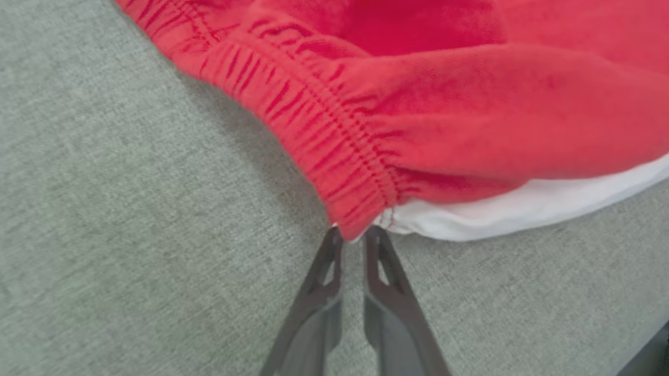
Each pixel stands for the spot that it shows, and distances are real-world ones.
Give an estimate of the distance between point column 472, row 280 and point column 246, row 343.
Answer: Around 7.0 centimeters
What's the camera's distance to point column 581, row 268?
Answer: Around 12.7 centimeters
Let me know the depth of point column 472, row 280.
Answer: Around 11.6 centimeters
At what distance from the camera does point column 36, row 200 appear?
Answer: Around 10.4 centimeters
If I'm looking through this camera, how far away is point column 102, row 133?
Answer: Around 11.2 centimeters
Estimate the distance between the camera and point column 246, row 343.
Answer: Around 10.1 centimeters
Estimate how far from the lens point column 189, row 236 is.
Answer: Around 10.7 centimeters
